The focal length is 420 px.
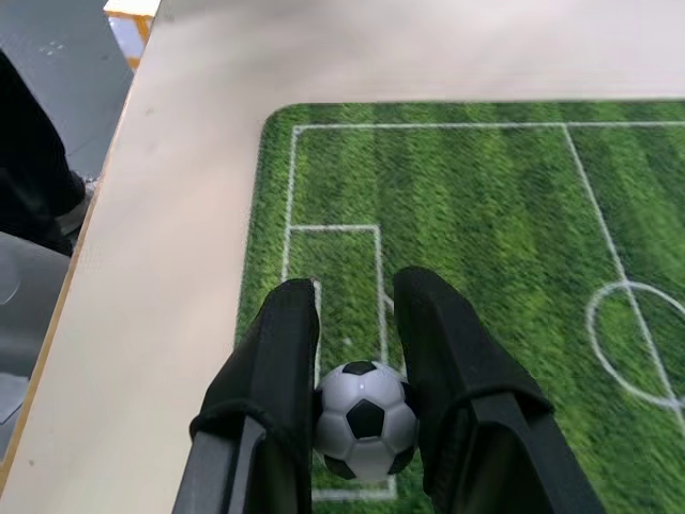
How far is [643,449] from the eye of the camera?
0.104 meters

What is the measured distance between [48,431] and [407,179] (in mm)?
135

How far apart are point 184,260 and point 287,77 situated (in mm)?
96

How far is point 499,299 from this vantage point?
4.97 inches

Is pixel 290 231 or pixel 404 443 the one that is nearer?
pixel 404 443

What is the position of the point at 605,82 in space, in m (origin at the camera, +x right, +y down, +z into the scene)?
(0.111, -0.072, 0.172)

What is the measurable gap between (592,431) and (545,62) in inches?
5.92

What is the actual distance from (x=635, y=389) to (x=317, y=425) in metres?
0.091

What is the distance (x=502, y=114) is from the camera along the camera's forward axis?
16.5cm

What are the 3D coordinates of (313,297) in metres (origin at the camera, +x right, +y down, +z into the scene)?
(-0.005, 0.009, 0.091)

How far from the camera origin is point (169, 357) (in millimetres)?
125

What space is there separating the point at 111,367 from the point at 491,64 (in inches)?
7.36

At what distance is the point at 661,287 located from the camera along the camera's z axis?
0.125 m

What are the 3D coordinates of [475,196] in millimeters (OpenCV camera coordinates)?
(48, -21, 145)

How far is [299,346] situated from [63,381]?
0.092 m

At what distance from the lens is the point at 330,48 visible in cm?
19.5

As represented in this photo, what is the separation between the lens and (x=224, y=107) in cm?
17.8

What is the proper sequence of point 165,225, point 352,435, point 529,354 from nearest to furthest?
point 352,435 → point 529,354 → point 165,225

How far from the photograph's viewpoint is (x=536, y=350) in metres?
0.118

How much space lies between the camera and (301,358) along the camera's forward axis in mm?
72

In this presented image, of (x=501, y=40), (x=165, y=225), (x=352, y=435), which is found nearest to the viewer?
(x=352, y=435)

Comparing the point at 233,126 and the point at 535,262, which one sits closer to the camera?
the point at 535,262

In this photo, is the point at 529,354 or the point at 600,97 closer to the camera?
the point at 529,354
